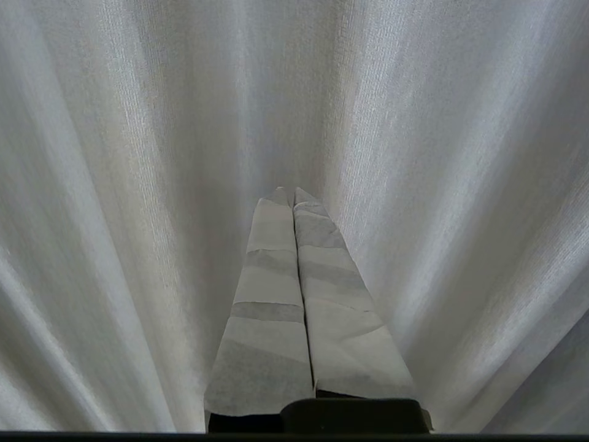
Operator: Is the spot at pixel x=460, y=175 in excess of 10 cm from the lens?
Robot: Yes.
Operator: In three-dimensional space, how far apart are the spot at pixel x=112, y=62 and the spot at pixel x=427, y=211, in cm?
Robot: That's roughly 20.9 cm.
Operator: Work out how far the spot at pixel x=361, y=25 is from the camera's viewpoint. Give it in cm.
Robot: I'd say 20.5 cm.
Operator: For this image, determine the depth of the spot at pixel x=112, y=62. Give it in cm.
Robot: The camera is 19.9 cm from the spot at pixel x=112, y=62.
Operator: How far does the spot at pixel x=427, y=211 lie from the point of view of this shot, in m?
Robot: 0.271 m.
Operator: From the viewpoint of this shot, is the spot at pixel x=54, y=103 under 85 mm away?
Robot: No.
